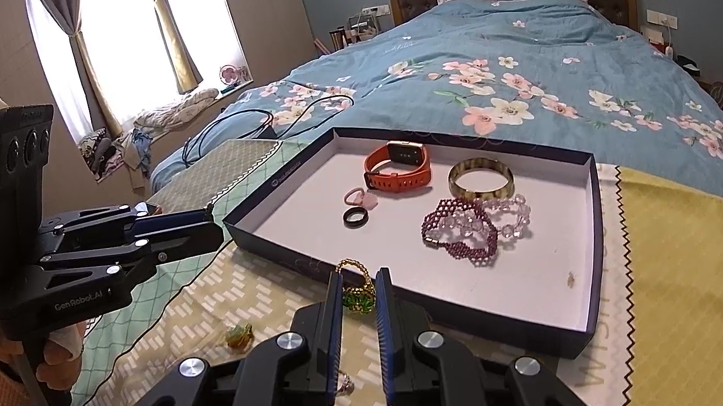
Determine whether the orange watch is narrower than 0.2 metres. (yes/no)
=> yes
